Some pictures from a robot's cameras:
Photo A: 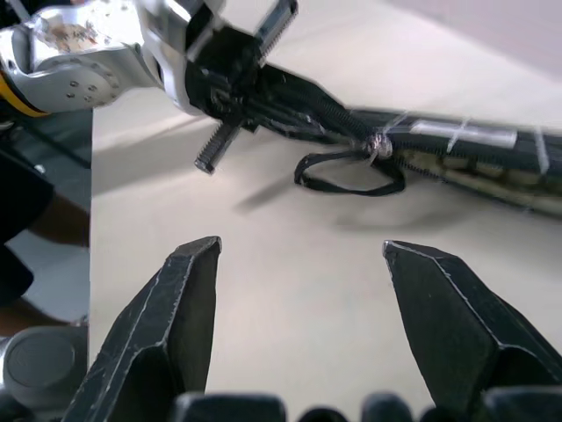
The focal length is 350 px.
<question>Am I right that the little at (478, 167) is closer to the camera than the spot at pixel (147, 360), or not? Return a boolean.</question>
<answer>false</answer>
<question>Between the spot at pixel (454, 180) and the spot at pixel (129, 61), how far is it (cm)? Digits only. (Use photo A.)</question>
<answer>23.3</answer>
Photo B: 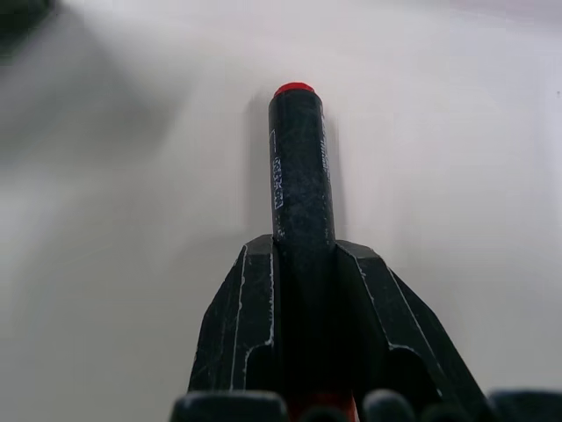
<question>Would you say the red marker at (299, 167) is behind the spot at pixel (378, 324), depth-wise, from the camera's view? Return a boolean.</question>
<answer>true</answer>
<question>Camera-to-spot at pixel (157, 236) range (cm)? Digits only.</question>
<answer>11.9</answer>
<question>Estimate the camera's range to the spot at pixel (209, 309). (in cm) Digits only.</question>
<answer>7.0</answer>
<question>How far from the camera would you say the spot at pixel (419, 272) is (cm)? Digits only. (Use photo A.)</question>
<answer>8.3</answer>
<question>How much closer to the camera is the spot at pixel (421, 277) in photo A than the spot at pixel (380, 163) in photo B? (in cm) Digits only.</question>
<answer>5.5</answer>
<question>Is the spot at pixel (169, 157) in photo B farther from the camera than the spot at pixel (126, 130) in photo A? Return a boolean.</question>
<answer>false</answer>
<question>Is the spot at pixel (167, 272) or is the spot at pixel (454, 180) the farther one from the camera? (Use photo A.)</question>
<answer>spot at pixel (454, 180)</answer>
